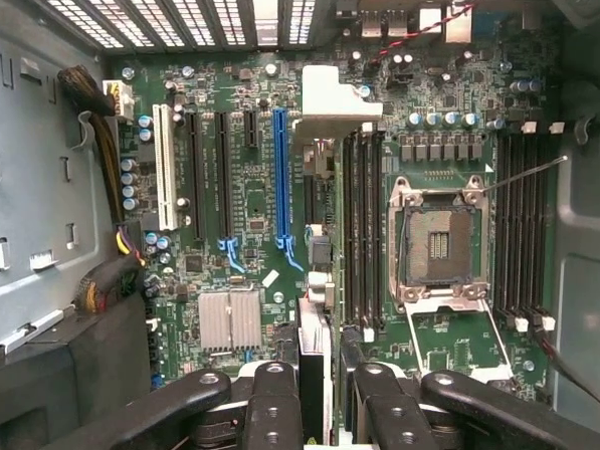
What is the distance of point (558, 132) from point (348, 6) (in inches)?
6.67

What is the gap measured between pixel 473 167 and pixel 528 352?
0.154 m

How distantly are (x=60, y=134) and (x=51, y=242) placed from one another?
0.062m

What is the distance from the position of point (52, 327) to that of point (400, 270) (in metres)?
0.225

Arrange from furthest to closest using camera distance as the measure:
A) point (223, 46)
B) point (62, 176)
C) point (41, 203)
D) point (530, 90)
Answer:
point (530, 90)
point (223, 46)
point (62, 176)
point (41, 203)

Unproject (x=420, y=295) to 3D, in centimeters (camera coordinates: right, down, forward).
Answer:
(9.0, 5.3, 29.8)

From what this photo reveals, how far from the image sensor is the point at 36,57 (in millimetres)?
197

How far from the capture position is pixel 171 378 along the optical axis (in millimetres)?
297

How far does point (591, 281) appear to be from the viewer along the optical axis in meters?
0.273

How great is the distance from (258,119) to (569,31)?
231mm

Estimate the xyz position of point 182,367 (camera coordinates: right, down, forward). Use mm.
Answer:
(-89, 108, 297)

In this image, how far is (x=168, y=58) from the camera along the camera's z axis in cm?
27.5

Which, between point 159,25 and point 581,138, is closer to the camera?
point 159,25

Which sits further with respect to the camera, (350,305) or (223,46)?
(350,305)

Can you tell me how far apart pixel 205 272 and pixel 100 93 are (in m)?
0.138

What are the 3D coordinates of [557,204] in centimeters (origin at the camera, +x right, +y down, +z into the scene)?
(19.6, -1.6, 30.1)

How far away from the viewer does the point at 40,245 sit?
19.6 centimetres

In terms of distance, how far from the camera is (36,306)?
191mm

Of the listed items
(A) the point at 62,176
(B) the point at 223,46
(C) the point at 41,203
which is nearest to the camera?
(C) the point at 41,203

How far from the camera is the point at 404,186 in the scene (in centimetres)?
29.2

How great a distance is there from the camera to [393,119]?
28.8 cm

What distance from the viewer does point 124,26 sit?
226 mm
